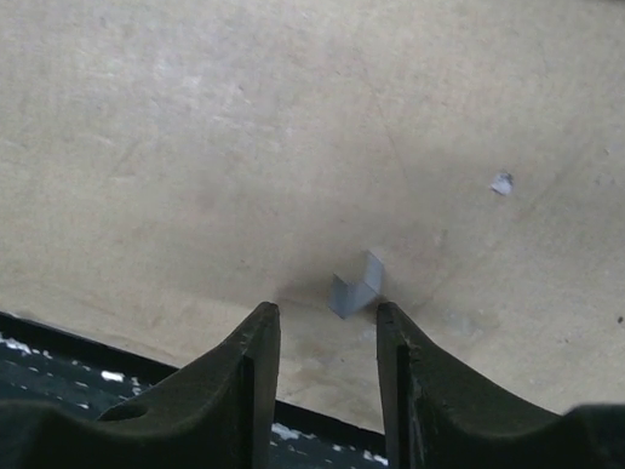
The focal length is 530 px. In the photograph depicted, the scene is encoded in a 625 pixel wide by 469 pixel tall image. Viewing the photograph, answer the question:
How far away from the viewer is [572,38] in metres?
0.108

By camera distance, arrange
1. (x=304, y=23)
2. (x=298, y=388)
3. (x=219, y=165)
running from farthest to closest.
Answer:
(x=298, y=388) > (x=219, y=165) > (x=304, y=23)

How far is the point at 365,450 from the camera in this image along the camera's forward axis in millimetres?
178

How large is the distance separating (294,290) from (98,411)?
0.301 feet

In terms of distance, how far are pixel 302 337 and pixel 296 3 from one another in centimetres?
9.3

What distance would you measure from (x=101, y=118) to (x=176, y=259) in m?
0.043

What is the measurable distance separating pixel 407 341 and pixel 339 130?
0.052m

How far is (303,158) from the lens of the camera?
0.430 ft

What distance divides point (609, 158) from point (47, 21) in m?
0.133

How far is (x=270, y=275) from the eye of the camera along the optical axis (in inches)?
5.91

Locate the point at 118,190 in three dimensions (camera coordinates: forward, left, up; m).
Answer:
(0.144, 0.052, 0.012)

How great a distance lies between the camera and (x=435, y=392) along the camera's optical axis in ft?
0.269

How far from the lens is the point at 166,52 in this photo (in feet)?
0.405

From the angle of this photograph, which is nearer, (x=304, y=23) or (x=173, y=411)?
(x=173, y=411)

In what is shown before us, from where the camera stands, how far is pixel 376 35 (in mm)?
114

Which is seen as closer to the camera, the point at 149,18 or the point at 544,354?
the point at 149,18

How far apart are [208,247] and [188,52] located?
0.171ft

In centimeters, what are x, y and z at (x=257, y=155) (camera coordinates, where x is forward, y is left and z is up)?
(13.3, 1.4, 1.9)

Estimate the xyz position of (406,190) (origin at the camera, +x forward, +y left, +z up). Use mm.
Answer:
(131, -23, 11)

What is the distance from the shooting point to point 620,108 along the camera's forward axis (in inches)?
4.45

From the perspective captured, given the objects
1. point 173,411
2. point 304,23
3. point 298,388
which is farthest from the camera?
point 298,388

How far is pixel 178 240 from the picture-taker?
5.87 inches

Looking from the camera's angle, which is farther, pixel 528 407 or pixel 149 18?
pixel 149 18
